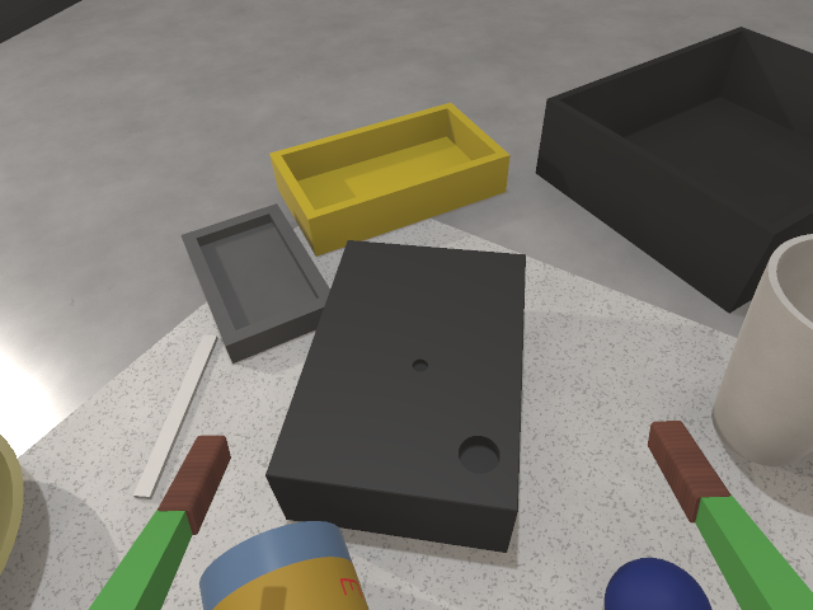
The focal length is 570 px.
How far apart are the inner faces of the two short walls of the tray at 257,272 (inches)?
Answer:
4
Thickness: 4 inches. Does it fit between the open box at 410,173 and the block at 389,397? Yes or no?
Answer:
no
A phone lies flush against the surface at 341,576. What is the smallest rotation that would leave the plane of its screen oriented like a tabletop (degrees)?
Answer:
55
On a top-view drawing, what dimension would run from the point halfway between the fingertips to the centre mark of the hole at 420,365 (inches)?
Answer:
4
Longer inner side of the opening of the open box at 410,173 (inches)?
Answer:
6
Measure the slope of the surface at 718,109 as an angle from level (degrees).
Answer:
0
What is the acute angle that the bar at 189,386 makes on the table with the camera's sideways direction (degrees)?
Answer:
84
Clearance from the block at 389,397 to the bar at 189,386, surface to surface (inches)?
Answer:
3
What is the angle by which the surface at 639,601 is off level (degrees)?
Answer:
35
